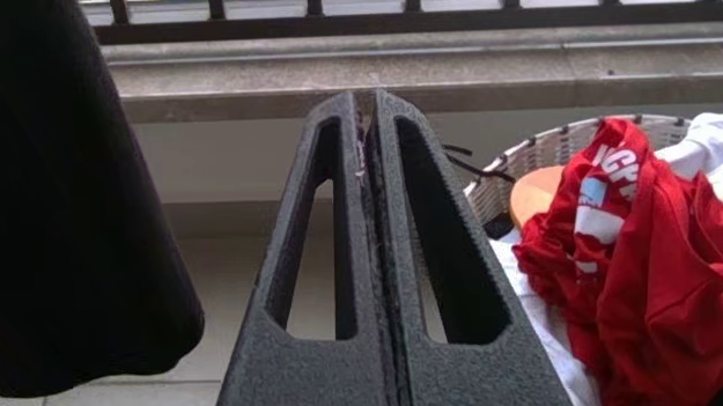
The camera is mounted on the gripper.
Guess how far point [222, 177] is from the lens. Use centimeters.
104.3 cm
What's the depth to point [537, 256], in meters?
0.620 m
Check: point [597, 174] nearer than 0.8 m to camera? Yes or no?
yes
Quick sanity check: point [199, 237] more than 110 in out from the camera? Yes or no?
no
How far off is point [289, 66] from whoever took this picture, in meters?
0.970 m
